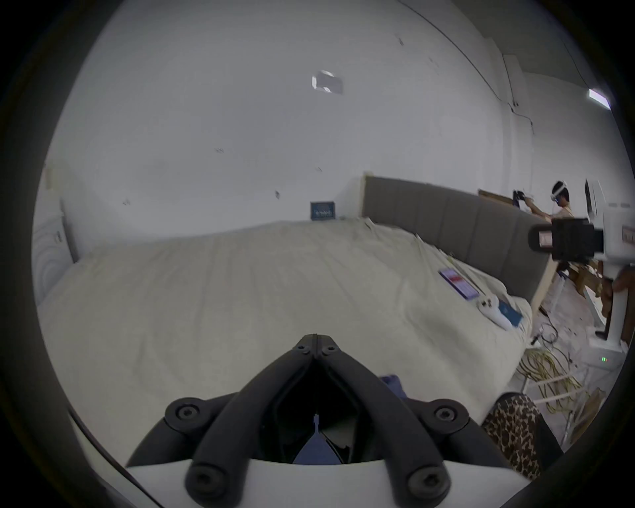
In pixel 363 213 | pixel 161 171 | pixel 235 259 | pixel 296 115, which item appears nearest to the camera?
pixel 235 259

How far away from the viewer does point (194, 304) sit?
40.5cm

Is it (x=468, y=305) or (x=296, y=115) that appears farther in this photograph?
(x=296, y=115)

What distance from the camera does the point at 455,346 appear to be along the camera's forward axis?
32.0cm

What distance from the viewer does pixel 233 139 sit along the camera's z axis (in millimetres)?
851

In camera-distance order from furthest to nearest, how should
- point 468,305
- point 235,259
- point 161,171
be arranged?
point 161,171 > point 235,259 > point 468,305

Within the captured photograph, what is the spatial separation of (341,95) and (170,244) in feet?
4.51

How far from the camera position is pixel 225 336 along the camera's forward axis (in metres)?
0.34

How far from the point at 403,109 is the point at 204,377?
1.92 m

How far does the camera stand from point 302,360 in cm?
8.1

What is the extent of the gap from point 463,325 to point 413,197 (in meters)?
0.66

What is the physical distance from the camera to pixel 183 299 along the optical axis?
413mm

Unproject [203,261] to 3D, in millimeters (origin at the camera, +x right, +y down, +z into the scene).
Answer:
(-429, 25, 620)

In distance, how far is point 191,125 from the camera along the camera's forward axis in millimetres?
713

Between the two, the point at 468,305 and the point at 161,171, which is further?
the point at 161,171

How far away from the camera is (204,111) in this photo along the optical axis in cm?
70.7

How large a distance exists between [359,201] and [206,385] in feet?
4.38

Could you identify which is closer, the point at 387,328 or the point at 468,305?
the point at 387,328

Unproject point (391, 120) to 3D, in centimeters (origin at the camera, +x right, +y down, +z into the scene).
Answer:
(57.7, -105.7, 116.0)

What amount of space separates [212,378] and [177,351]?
105 mm

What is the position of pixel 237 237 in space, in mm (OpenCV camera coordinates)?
(-394, -84, 862)

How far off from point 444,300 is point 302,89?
130.4cm

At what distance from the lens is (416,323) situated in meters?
0.40
